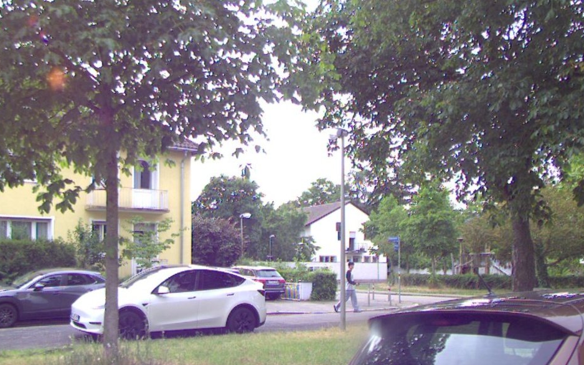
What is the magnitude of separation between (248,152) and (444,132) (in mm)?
7598

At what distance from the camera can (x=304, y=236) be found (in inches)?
2544

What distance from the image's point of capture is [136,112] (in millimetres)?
7101

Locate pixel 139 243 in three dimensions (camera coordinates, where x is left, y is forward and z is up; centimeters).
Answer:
(700, 2736, -263)

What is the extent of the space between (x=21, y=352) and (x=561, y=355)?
9.26m

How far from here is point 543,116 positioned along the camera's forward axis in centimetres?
1075

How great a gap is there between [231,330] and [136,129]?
664cm

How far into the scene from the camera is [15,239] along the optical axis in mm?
19879

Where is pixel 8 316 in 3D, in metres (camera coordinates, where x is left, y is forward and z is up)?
(7.88, 15.94, -3.52)

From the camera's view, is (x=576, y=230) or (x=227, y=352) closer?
(x=227, y=352)

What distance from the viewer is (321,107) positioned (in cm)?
793

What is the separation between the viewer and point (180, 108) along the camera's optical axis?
8373 millimetres

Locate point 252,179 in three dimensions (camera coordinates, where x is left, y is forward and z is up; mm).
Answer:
(3902, 58621, 289)

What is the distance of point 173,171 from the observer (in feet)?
93.0

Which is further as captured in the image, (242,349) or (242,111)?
(242,349)

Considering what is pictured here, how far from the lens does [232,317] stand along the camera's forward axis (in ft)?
46.2

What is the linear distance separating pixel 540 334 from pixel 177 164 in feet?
87.0

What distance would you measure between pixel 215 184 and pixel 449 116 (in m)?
44.0

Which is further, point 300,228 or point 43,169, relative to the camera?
point 300,228

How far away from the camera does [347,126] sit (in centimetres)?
1704

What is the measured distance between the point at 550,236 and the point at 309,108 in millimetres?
29212

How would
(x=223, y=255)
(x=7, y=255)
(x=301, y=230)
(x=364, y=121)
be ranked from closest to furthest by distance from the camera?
(x=364, y=121) < (x=7, y=255) < (x=223, y=255) < (x=301, y=230)

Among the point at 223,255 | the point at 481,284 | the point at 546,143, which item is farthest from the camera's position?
the point at 481,284
